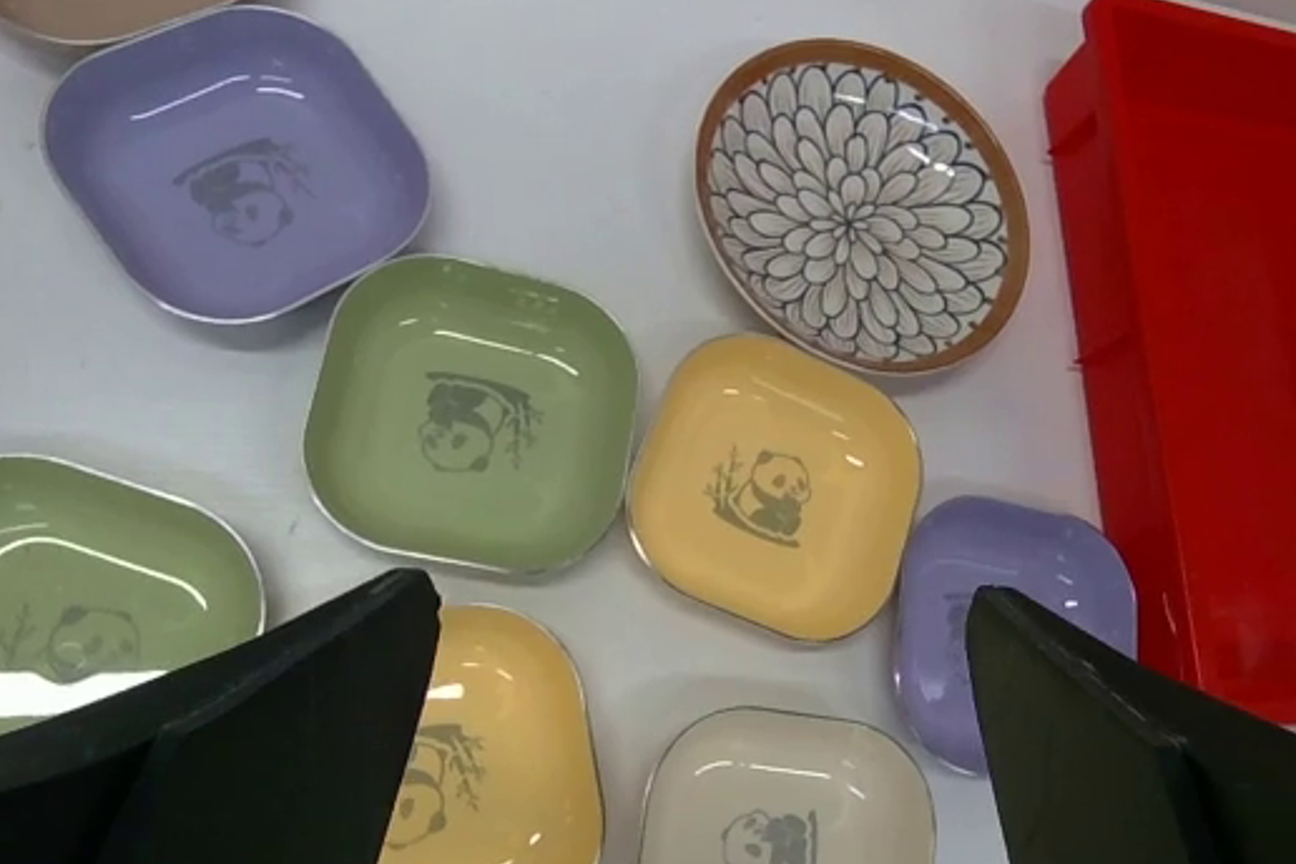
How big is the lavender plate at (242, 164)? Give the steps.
True span ≈ 14.2 cm
Opposite edges: (108, 243), (365, 72)
Span in the image = sqrt((365 - 108)^2 + (243 - 72)^2) = 309 px
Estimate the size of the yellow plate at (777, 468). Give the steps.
True span ≈ 14.0 cm
Opposite edges: (651, 434), (904, 539)
Span in the image = sqrt((904 - 651)^2 + (539 - 434)^2) = 274 px
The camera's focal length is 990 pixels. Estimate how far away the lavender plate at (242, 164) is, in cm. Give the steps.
Distance = focal length * true span / span in the image = 990 * 14.2 / 309 = 45.5 cm
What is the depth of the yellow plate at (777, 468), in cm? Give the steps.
Distance = focal length * true span / span in the image = 990 * 14.0 / 274 = 50.6 cm
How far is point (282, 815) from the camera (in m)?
0.103
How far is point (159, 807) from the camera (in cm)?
8.1
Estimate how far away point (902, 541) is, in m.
0.505
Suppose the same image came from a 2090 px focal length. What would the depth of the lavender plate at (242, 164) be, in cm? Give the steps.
Distance = focal length * true span / span in the image = 2090 * 14.2 / 309 = 96.0 cm
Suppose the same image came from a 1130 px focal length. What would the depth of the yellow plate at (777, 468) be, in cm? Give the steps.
Distance = focal length * true span / span in the image = 1130 * 14.0 / 274 = 57.7 cm
